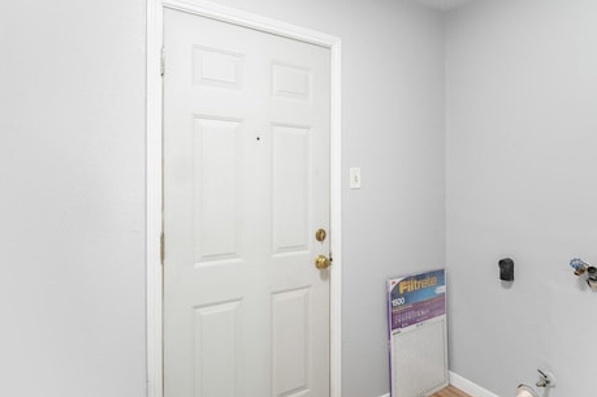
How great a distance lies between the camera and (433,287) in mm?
2101

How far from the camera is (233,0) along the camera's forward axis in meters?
1.50

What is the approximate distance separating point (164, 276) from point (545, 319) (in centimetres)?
188

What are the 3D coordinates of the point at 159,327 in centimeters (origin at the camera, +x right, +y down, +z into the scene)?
(-54, 51, 141)

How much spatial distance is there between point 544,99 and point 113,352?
229 cm

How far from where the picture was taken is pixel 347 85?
1.79m

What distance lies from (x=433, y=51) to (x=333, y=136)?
1.01 m

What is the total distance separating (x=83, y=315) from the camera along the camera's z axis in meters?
1.31

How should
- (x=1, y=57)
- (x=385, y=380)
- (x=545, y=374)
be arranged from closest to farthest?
1. (x=1, y=57)
2. (x=545, y=374)
3. (x=385, y=380)

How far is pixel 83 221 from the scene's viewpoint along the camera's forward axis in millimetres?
1296

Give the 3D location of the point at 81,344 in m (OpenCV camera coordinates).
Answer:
(-0.77, 0.52, 1.30)

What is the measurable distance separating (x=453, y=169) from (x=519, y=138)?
458 millimetres

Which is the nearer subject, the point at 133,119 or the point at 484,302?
the point at 133,119

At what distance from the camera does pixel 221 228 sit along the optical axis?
1520 millimetres

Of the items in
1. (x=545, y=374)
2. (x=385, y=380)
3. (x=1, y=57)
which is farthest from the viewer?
(x=385, y=380)

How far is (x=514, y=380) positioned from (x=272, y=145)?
1865mm

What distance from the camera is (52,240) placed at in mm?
1255

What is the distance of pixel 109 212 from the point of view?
4.37 feet

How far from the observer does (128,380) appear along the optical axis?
54.2 inches

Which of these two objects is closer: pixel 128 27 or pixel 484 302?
pixel 128 27

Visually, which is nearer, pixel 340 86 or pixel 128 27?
pixel 128 27

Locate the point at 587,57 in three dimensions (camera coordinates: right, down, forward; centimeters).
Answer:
(139, -68, 144)

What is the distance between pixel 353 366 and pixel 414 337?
0.44m
